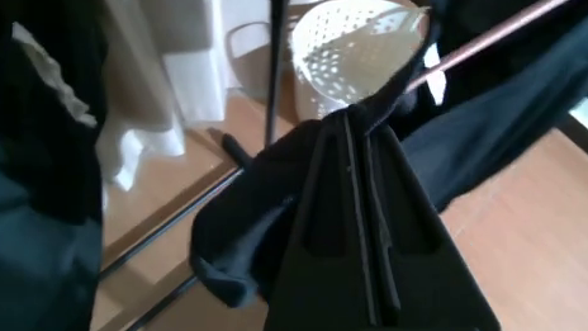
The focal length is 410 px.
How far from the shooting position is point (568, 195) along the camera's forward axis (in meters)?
1.373

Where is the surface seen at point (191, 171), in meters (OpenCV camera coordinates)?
(-0.314, 0.019, 1.312)

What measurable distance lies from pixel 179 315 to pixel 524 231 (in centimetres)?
109.0

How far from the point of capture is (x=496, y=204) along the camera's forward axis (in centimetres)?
133.8

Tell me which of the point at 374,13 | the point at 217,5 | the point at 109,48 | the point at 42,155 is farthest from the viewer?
the point at 374,13

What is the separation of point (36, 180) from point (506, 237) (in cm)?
130.1

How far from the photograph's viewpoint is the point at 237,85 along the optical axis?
4.526ft

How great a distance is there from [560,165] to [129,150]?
1442 millimetres

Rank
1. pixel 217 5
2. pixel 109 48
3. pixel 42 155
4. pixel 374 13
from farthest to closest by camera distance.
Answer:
1. pixel 374 13
2. pixel 217 5
3. pixel 109 48
4. pixel 42 155

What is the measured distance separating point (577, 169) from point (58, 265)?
5.248ft

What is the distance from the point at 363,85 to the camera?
1428 mm

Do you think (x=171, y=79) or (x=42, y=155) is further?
(x=171, y=79)

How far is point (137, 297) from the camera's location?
1.163 metres

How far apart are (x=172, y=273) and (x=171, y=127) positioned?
408 mm

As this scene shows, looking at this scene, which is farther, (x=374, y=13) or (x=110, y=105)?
(x=374, y=13)

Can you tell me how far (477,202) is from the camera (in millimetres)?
1333

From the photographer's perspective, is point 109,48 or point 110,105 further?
point 110,105

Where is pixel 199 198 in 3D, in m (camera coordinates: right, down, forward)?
(-0.279, 0.098, 1.262)

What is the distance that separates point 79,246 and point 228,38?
81.0 centimetres

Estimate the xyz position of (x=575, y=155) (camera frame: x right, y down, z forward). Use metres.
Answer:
(1.039, -0.036, 1.441)

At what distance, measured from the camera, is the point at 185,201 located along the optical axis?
1.277 metres

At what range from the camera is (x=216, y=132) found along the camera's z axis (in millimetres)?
1366

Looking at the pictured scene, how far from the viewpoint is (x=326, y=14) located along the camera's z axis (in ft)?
3.981
